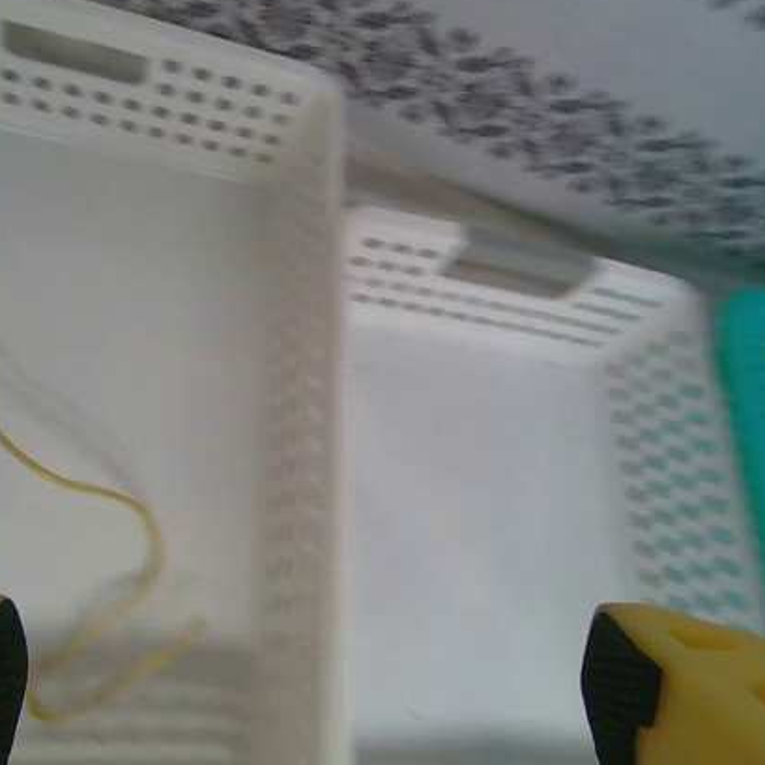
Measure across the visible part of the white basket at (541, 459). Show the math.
Real size ≈ 24.3 cm
Edges: (552, 247), (562, 741)
Size in the image = sqrt((562 - 552)^2 + (741 - 247)^2) = 494 px
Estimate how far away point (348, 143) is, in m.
0.450
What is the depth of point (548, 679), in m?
0.365
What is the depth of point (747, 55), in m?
0.361
